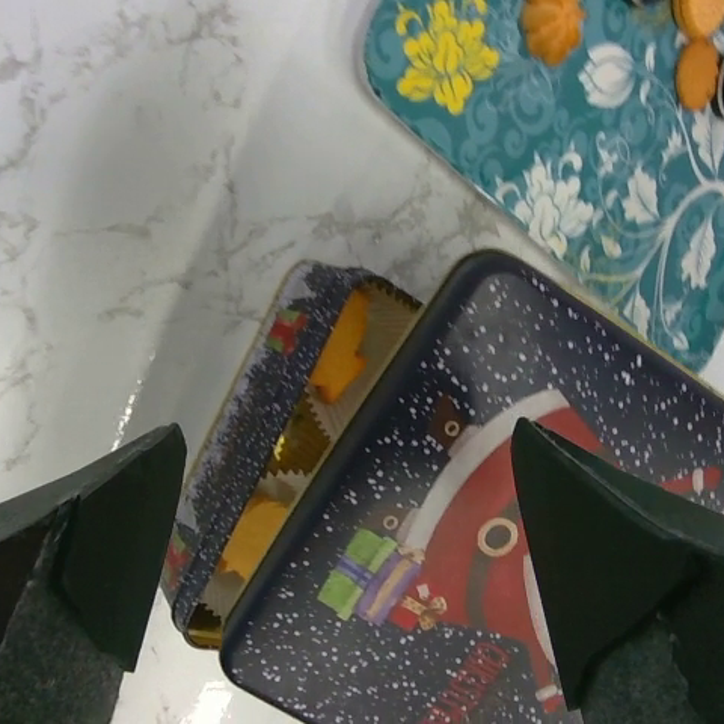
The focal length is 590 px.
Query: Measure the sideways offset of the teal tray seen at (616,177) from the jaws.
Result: My estimate is 17.0 centimeters right.
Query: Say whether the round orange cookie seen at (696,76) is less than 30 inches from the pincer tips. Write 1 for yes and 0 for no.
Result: 1
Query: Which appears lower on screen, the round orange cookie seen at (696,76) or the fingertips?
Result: The fingertips are lower in the photo.
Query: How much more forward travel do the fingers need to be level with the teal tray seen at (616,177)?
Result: 24.6 centimeters more.
